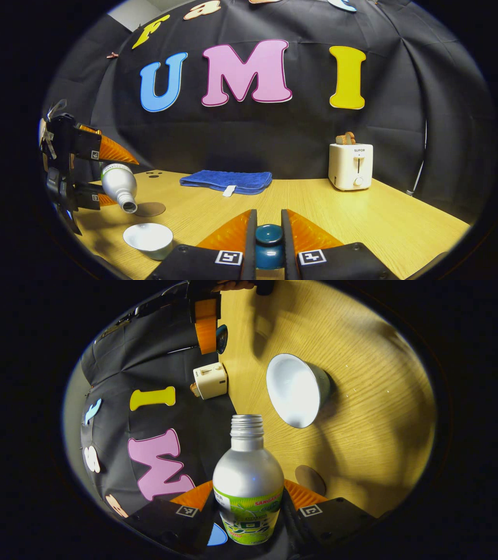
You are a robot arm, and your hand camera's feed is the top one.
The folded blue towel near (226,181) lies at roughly 23.4 in from the camera.
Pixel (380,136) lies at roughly 18.4 in from the camera.
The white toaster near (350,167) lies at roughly 15.4 in from the camera.
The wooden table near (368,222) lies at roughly 8.1 in from the camera.
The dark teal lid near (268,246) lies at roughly 3.3 in from the camera.
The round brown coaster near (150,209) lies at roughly 12.8 in from the camera.
